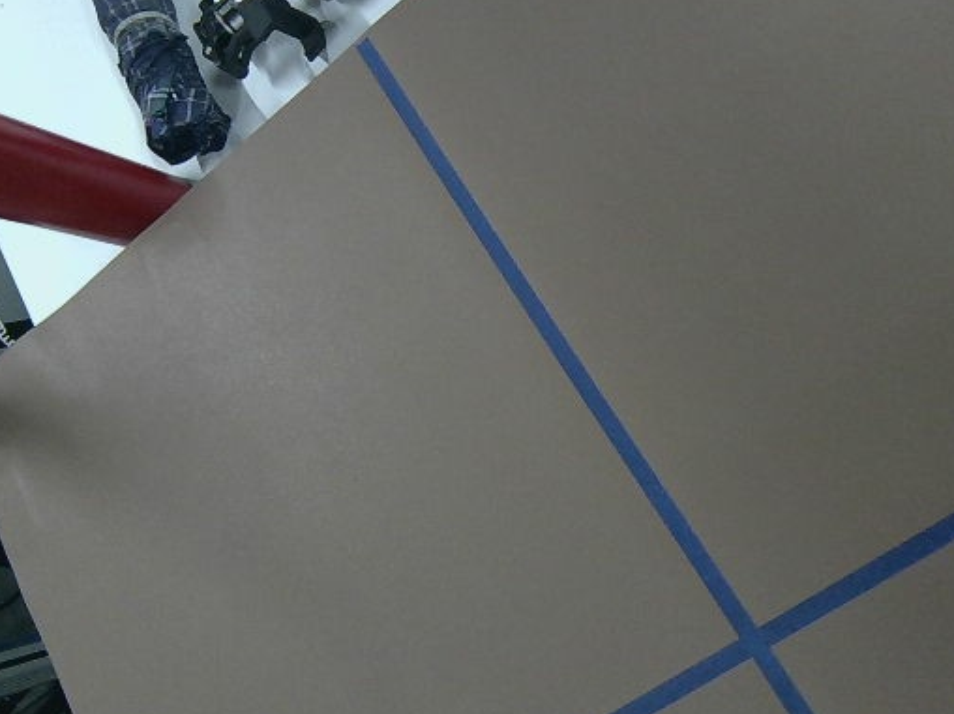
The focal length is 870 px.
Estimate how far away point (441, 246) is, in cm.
50.1
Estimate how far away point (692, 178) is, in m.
0.451
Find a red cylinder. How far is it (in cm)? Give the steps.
Location: (29, 178)
Edges: (13, 222), (45, 132)
Span in pixels = √((45 - 13)² + (222 - 132)²) = 96 px
Actual span ≈ 6.2 cm
Depth = focal length · actual span / span in pixels = 870 · 6.2 / 96 = 56.2 cm
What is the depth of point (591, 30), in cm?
47.9
